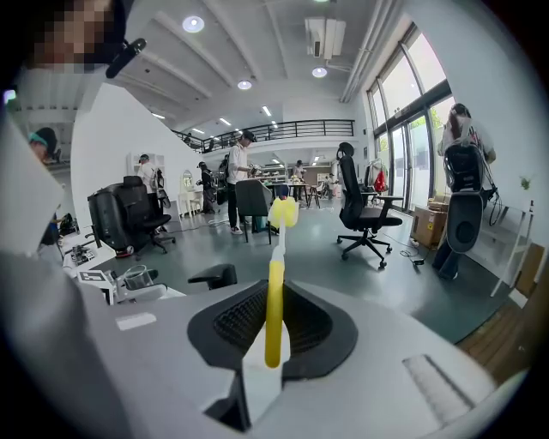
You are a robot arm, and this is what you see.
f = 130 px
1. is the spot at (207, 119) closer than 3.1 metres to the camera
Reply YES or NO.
NO.
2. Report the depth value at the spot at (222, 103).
About 5.18 metres.
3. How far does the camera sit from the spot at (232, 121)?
About 5.78 metres.
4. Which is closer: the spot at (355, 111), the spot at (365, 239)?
The spot at (365, 239).
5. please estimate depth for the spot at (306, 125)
About 4.79 metres.
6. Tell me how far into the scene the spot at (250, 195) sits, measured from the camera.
About 1.40 metres.
